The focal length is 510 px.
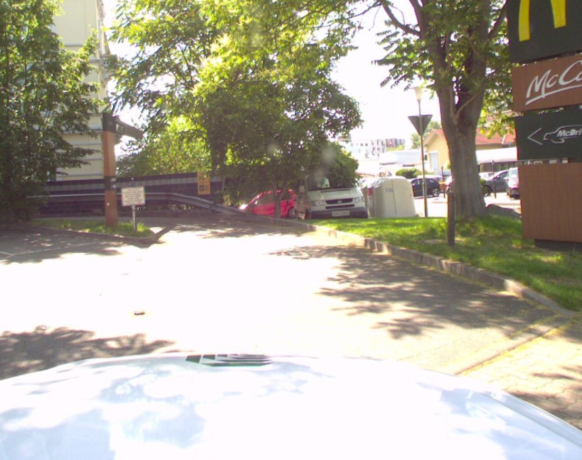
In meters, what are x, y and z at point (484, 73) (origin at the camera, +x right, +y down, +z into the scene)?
(3.45, -2.85, 9.57)

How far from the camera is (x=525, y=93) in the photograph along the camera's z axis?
26.2 feet

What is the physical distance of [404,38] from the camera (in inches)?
458

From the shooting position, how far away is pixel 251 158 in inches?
624

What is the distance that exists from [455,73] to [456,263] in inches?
202

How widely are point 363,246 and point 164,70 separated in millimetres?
11761

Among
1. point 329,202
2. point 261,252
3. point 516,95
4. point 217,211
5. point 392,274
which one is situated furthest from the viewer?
point 217,211

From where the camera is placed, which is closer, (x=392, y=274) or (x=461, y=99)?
(x=392, y=274)

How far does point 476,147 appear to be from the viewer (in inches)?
400

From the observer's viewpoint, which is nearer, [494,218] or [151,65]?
[494,218]

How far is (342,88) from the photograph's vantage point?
1830 cm

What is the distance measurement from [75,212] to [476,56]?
659 inches

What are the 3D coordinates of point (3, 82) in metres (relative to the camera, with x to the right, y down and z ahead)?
(-8.79, -4.41, 14.19)

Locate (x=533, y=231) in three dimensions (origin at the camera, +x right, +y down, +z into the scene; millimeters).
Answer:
(3505, -29, 8225)

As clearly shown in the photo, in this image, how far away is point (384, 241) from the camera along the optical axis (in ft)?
31.5

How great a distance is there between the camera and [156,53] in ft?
61.8

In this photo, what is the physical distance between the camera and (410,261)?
837 centimetres

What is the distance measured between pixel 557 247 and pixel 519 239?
0.93m

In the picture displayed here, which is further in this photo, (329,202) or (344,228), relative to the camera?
(329,202)

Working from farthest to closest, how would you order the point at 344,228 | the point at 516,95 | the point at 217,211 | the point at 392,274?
the point at 217,211 → the point at 344,228 → the point at 516,95 → the point at 392,274

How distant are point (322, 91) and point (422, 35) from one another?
7655 mm

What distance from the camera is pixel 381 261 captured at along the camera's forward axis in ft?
27.9

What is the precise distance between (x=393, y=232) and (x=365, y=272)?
2952 millimetres
